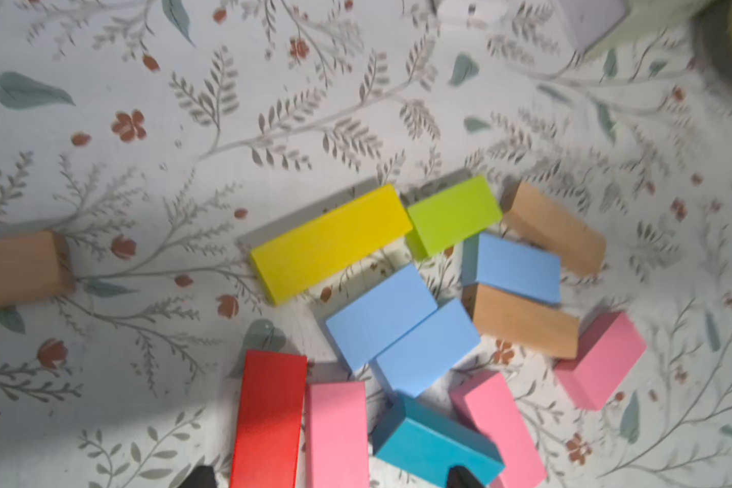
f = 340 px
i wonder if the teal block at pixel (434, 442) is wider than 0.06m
no
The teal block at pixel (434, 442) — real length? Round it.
Probably 0.06m.
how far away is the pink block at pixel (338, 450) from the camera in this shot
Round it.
0.17m or so.
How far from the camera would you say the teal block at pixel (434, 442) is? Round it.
0.17m or so.
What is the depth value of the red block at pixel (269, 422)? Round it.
Somewhere near 0.16m.
